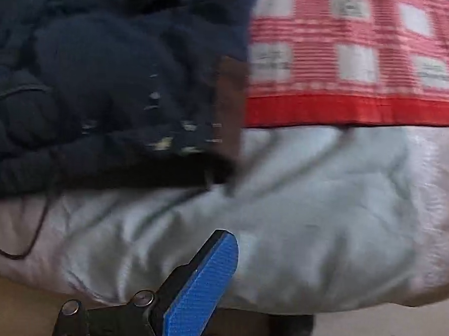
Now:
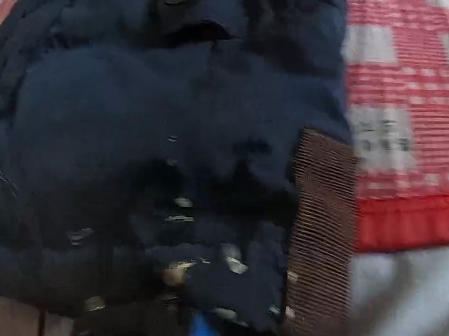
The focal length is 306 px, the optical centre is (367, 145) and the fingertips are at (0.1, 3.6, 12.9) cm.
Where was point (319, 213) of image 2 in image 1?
[226, 96]
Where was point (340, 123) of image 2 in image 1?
[242, 52]
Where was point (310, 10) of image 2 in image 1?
out of view
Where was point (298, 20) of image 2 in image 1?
out of view
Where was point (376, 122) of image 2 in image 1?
[269, 52]
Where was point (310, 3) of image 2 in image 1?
out of view
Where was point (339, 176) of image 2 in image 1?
[239, 81]
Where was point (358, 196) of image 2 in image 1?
[250, 93]
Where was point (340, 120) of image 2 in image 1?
[242, 50]
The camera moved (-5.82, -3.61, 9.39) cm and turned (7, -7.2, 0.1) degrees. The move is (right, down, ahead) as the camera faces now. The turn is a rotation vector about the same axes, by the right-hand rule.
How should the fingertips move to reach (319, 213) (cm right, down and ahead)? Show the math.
Same point in image 1: (226, 96)
Lens distortion: too large to triangulate
Depth by eye ≈ 12.6 cm
Right of the camera = (x − centre x) × depth ÷ focal length = (319 − 367) × 12.6 ÷ 306 = -2.0 cm
Down from the camera = (y − centre y) × depth ÷ focal length = (213 − 145) × 12.6 ÷ 306 = 2.8 cm
From the fingertips = (right, down, depth) − fingertips = (-2.0, 2.8, 12.6) − (0.1, 3.6, 12.9) = (-2.1, -0.8, -0.3) cm
Is that point where the fingertips would close? maybe
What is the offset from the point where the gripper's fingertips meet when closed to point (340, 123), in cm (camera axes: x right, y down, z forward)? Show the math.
Same point in image 1: (242, 52)
Lens distortion: too large to triangulate
Depth by eye ≈ 15.7 cm
Right of the camera = (x − centre x) × depth ÷ focal length = (340 − 367) × 15.7 ÷ 306 = -1.4 cm
Down from the camera = (y − centre y) × depth ÷ focal length = (123 − 145) × 15.7 ÷ 306 = -1.1 cm
From the fingertips = (right, down, depth) − fingertips = (-1.4, -1.1, 15.7) − (0.1, 3.6, 12.9) = (-1.5, -4.7, 2.8) cm
Is that point where the fingertips would close? no
